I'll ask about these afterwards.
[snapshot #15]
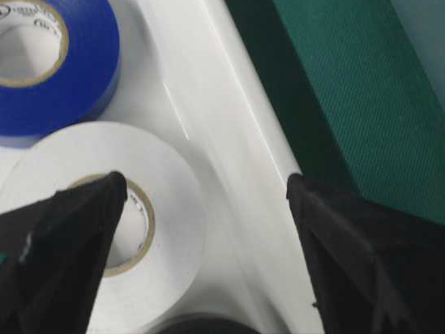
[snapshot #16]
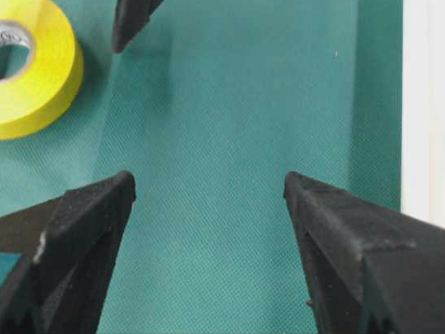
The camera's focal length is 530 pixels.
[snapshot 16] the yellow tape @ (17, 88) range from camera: 0.240m
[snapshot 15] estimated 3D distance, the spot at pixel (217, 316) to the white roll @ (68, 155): 0.080m
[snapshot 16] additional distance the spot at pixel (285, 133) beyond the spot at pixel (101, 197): 0.130m
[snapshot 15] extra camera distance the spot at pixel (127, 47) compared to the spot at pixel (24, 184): 0.036m
